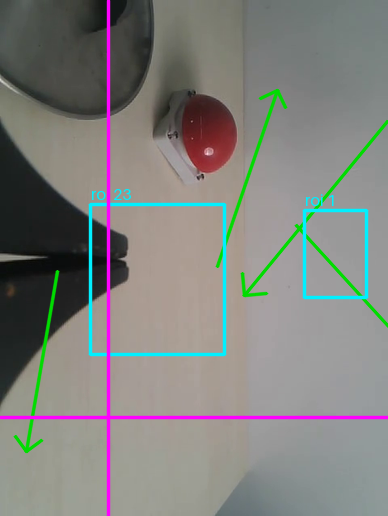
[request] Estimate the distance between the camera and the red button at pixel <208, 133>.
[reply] about 44.1 centimeters
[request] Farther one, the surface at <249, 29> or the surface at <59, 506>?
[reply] the surface at <249, 29>
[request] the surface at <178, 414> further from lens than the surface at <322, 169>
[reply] no
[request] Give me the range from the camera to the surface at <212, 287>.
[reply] about 58.0 centimeters
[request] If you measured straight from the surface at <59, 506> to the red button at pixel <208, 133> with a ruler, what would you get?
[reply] about 38.3 centimeters
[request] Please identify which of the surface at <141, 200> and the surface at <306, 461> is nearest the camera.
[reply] the surface at <141, 200>
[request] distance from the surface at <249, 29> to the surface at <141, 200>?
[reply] about 41.9 centimeters
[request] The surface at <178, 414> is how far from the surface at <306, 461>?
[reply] about 26.9 centimeters
